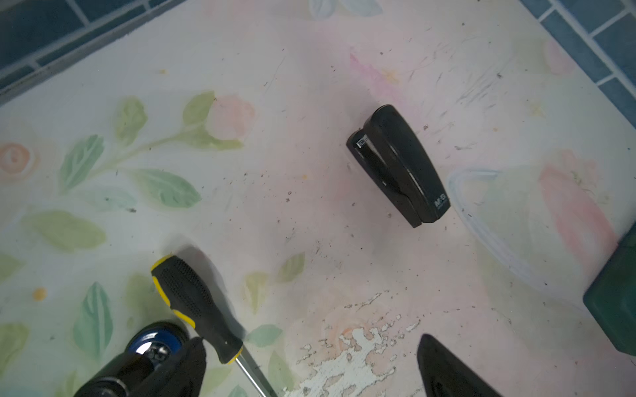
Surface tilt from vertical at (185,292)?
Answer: ~73°
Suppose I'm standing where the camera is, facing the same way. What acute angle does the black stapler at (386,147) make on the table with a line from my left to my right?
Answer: ~49°
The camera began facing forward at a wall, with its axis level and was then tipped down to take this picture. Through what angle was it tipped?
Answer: ~71°
